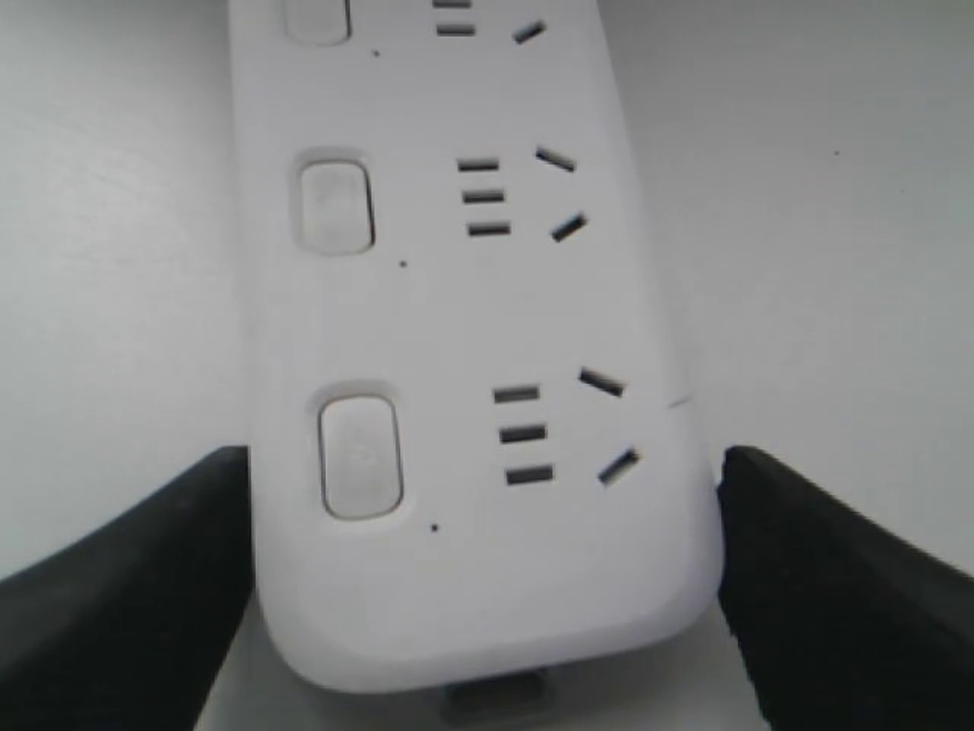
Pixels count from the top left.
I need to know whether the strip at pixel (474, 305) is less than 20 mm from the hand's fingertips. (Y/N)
N
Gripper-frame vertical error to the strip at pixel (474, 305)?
up 34 mm
